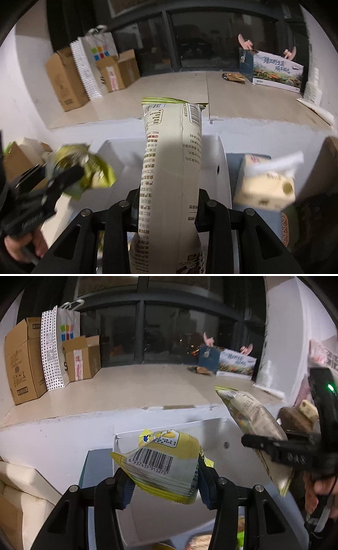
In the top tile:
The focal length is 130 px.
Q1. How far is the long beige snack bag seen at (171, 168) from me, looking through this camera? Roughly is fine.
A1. 8 cm.

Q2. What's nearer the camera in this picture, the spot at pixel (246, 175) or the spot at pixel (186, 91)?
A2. The spot at pixel (246, 175).

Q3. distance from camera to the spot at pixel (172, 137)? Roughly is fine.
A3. 9 cm.

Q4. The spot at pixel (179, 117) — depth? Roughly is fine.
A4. 9 cm.

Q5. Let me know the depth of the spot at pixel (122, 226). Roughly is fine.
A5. 6 cm.

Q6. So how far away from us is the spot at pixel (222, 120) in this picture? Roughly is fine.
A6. 29 cm.

